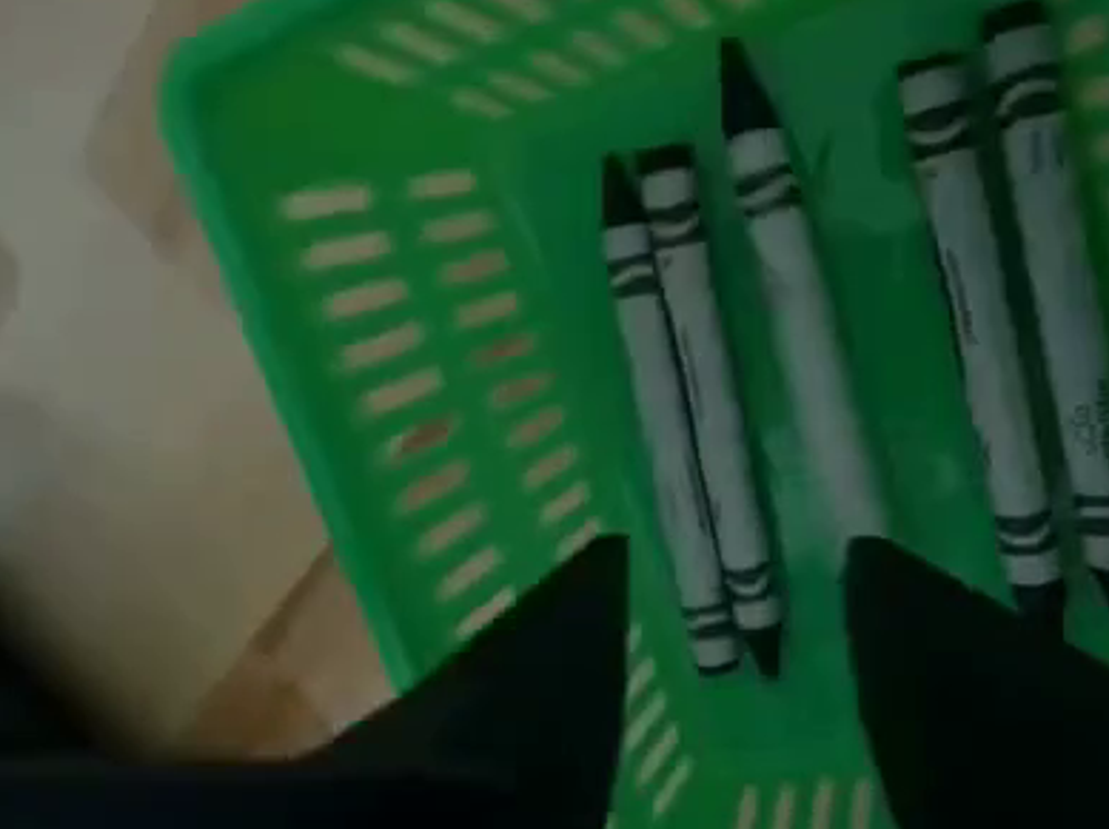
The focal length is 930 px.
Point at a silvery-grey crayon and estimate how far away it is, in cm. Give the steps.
Pixel: (662, 411)
Endpoints: (607, 164), (720, 673)
Size in pixels = √((720 − 607)² + (673 − 164)²) = 521 px
True size ≈ 8.7 cm
Distance from the camera = focal length × true size ÷ size in pixels = 930 × 8.7 ÷ 521 = 15.5 cm
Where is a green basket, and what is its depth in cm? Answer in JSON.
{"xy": [403, 109], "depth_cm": 13.2}
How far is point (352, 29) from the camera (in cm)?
10.8
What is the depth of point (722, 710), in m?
0.168
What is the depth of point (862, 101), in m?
0.134
